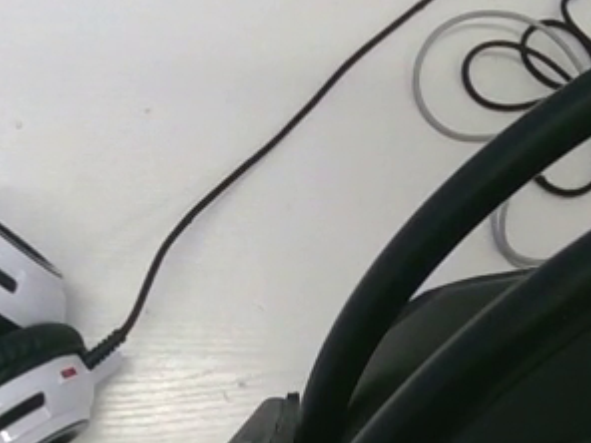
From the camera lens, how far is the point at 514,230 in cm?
56.3

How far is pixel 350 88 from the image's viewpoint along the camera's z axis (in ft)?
1.883

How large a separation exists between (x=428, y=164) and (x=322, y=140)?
0.232ft

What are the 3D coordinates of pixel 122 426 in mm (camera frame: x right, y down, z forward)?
(-98, 117, 491)

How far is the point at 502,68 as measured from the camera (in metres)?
0.595

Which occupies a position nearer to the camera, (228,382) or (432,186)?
(228,382)

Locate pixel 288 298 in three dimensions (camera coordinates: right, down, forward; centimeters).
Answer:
(-0.4, 4.7, 52.7)

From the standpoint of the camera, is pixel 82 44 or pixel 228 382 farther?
pixel 82 44

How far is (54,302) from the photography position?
441 millimetres

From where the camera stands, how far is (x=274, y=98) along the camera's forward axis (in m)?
0.563

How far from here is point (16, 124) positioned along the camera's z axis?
0.532 meters

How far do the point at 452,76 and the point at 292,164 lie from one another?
5.05 inches

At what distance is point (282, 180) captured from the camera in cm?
54.9

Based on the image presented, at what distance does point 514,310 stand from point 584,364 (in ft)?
0.038

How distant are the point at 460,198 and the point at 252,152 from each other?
45.0cm

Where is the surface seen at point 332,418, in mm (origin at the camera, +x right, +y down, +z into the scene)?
(5, 26, 111)

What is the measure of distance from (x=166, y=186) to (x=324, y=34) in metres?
0.147

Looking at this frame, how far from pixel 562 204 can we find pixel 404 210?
0.110 m

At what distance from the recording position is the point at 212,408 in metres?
0.501

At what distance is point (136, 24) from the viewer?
1.846ft
